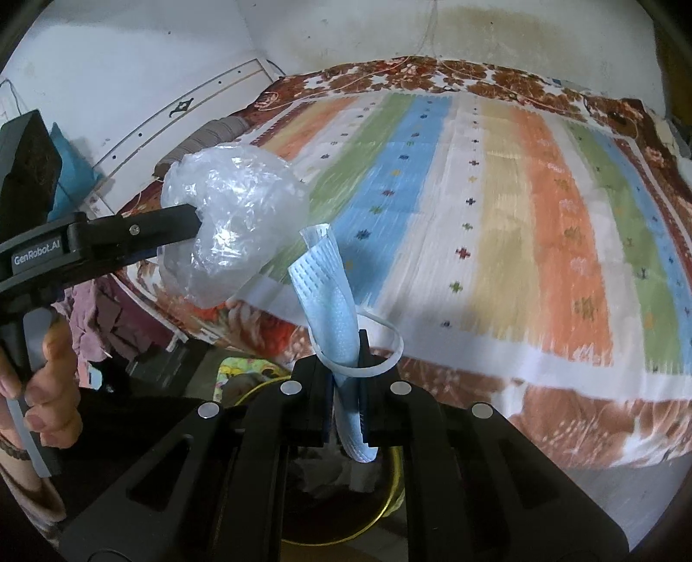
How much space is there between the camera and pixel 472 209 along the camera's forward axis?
374 mm

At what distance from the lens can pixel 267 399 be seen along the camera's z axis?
0.233 feet

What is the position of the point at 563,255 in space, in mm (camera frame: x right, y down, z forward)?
(316, -25, 285)

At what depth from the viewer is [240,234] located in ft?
0.39

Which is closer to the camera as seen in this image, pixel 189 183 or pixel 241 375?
pixel 189 183

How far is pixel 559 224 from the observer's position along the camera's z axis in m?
0.32

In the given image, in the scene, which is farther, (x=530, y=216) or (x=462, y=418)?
(x=530, y=216)

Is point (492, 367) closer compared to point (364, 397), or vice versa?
point (364, 397)

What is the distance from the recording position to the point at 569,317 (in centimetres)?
23.6

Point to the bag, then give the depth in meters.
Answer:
(236,225), 0.120 meters

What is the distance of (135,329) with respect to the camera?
0.65 meters

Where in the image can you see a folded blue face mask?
(329, 285)

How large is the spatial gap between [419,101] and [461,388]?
2.661 ft

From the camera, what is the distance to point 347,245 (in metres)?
0.38

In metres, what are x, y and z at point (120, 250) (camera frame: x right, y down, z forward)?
(-0.104, -0.011, 0.091)

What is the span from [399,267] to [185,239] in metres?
0.26

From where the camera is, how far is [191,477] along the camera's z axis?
39mm

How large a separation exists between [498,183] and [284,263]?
15.39 inches

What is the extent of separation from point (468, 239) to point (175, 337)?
0.87 metres
